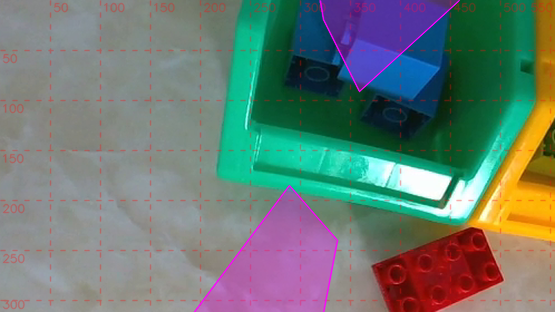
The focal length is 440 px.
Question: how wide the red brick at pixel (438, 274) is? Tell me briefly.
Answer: About 0.031 m across.

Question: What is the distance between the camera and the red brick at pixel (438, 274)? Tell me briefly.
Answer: The red brick at pixel (438, 274) sits about 0.214 m away.

